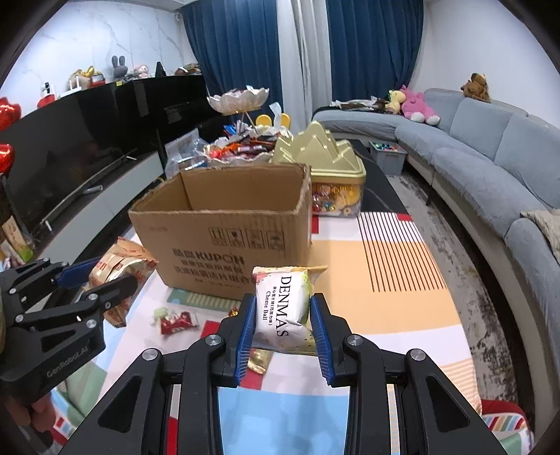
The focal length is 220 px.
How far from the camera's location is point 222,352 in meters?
0.07

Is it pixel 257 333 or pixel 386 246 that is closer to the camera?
pixel 257 333

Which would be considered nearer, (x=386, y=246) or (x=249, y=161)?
(x=386, y=246)

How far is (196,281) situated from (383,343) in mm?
268

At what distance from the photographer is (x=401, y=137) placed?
1371mm

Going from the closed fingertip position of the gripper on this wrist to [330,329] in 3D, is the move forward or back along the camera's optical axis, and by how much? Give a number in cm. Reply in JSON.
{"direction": "back", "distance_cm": 4.8}

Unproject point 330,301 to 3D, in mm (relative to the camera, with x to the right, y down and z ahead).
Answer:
(66, 86, 291)

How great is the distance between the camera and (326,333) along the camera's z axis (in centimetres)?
7.9

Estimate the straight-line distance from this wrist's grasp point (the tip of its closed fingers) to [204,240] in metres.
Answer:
0.14

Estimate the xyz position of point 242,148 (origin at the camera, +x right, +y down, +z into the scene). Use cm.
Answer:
(-10.8, -24.1, 52.2)

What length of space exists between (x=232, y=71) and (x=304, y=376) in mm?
2889

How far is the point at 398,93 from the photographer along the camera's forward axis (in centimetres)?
176.4

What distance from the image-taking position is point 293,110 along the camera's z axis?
222.0 centimetres

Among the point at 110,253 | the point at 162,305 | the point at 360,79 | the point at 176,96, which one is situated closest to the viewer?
the point at 110,253

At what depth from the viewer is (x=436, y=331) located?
0.738 ft

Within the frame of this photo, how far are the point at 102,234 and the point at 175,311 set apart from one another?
122.4cm

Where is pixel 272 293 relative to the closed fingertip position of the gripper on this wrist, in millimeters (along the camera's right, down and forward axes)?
(-7, -8, -14)

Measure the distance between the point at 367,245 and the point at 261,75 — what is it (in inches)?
101.45

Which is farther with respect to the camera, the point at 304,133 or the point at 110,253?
the point at 304,133

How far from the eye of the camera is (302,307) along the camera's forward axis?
10.7 cm

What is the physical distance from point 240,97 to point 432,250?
1.02m

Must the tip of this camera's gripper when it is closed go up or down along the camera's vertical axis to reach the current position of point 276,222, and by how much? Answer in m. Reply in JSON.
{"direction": "up", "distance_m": 0.053}

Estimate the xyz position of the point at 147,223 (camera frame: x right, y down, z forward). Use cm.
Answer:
(-17.4, -2.2, 23.6)

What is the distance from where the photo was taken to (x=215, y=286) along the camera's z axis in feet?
0.94

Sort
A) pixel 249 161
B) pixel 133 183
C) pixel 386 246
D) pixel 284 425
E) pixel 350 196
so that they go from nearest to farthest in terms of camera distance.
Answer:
pixel 284 425 → pixel 386 246 → pixel 350 196 → pixel 249 161 → pixel 133 183

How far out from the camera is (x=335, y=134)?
1.69 meters

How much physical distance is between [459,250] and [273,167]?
3.522 feet
